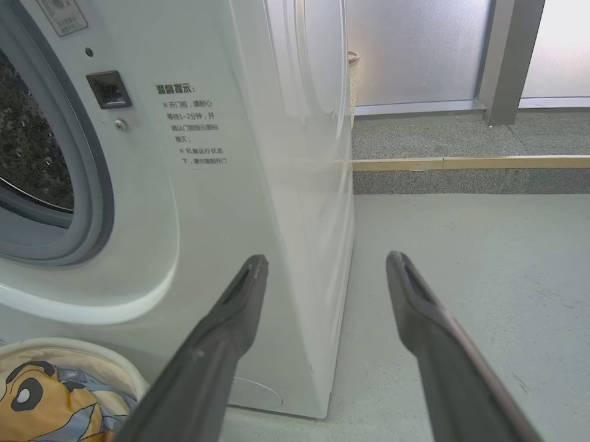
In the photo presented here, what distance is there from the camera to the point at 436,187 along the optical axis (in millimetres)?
883

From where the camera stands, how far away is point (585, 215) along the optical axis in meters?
0.723

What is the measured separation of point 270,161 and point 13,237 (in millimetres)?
360

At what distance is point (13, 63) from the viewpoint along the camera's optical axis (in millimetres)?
203

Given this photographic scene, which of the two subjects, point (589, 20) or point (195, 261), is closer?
point (195, 261)

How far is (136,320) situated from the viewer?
0.347m

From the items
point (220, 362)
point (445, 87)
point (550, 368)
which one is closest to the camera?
point (220, 362)

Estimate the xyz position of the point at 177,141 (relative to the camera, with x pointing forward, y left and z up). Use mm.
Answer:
(191, 71, 48)

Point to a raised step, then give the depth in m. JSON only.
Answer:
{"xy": [537, 163], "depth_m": 0.764}

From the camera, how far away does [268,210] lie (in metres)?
0.210

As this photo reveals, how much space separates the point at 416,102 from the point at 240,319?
1.145 metres

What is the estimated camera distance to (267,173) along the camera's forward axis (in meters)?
0.195

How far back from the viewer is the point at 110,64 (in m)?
0.191

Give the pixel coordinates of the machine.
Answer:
(328, 256)

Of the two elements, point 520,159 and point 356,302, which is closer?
point 356,302

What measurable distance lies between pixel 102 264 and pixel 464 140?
0.945 m

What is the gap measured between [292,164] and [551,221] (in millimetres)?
840

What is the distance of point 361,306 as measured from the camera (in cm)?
61.9

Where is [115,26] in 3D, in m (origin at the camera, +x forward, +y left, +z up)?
(0.159, 0.092, 0.100)
